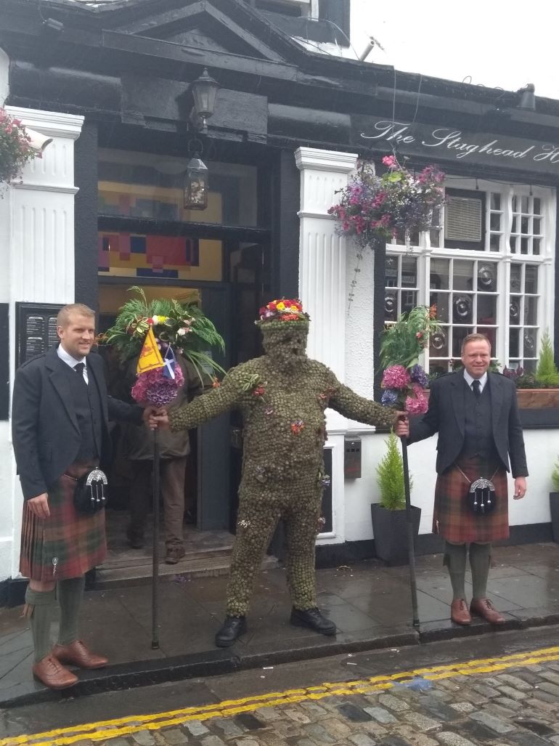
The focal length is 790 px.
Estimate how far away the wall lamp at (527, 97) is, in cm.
806.2
